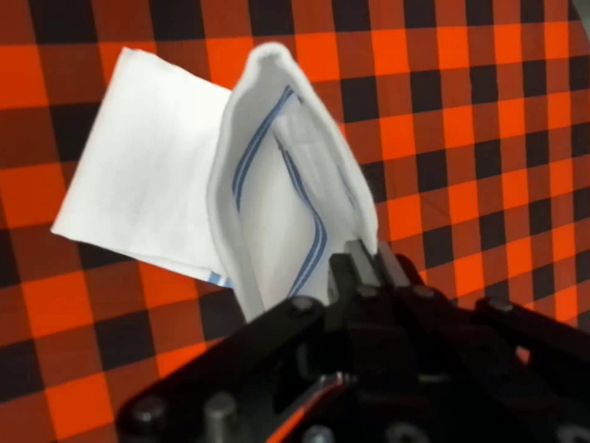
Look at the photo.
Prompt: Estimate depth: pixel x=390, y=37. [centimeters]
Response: Estimated at 42.7 centimeters.

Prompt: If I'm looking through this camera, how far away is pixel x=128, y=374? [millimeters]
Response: Approximately 345 millimeters.

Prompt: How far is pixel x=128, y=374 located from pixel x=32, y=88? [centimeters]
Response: Best guess: 21.9 centimeters.

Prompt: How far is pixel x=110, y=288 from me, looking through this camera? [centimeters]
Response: Roughly 33.4 centimeters.

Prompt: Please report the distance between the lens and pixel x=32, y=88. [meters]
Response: It's roughly 0.303 meters from the lens.

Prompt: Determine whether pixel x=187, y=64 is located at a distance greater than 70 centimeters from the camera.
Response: No.

